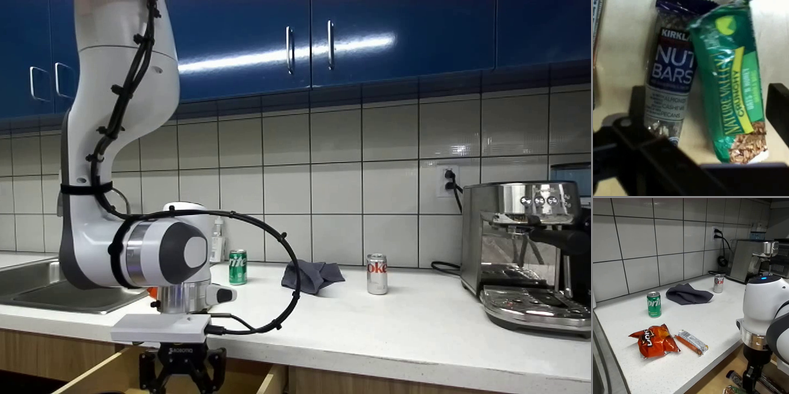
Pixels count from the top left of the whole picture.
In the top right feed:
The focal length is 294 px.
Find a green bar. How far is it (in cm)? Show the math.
Position in the image: (729, 79)
Endpoints: (701, 83), (760, 78)
Size in pixels = √((760 − 701)² + (83 − 78)²) = 59 px
Physical size ≈ 4.2 cm
Distance = focal length × physical size ÷ size in pixels = 294 × 4.2 ÷ 59 = 20.9 cm
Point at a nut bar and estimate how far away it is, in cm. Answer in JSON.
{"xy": [671, 66], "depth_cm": 21.3}
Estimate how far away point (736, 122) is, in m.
0.21
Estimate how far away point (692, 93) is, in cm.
24.0
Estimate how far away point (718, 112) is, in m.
0.21
